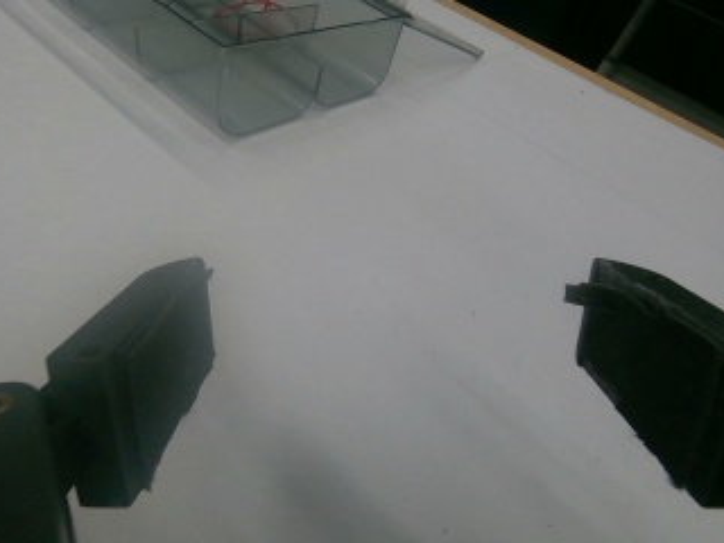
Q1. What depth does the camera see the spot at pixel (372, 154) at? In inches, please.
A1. 9.6 inches.

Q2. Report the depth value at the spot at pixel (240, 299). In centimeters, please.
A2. 16.5 centimeters.

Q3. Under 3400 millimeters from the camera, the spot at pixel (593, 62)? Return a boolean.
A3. True

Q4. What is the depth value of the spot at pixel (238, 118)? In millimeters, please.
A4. 216 millimeters.

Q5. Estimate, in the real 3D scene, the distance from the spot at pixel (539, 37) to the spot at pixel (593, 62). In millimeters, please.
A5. 183 millimeters.

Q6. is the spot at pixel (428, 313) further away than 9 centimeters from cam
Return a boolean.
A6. True

